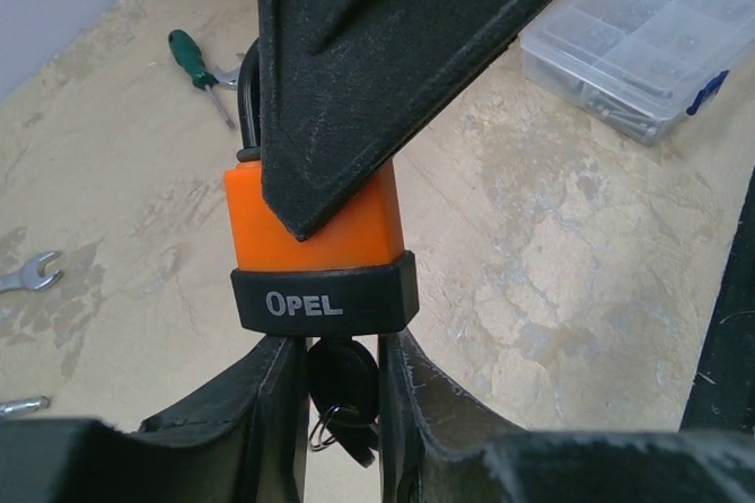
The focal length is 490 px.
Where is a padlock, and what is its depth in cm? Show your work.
Pixel: (327, 284)
Edge pixels: (236, 252), (403, 241)
Size in pixels = √((403 - 236)² + (252 - 241)²) = 167 px
True size ≈ 3.9 cm
Depth = focal length × true size / size in pixels = 490 × 3.9 / 167 = 11.4 cm
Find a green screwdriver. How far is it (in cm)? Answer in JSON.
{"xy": [184, 47], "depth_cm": 49.2}
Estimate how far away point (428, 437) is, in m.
0.064
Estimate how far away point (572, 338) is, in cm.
29.9
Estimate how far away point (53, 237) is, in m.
0.418
